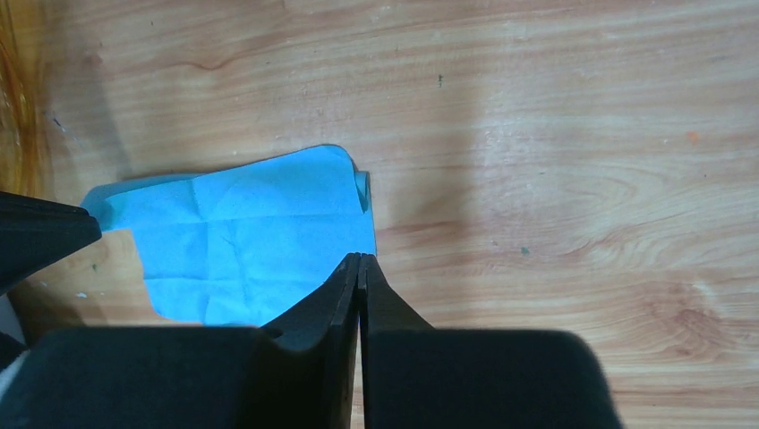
1. For alignment with the light-blue cloth at 246,231, would you move the gripper left or right? Tell me briefly.
Relative to my fingers, the light-blue cloth at 246,231 is on my left.
2. 0.6 in forward along the gripper axis — would that still leave it short of the light-blue cloth at 246,231? (yes/no)
Yes
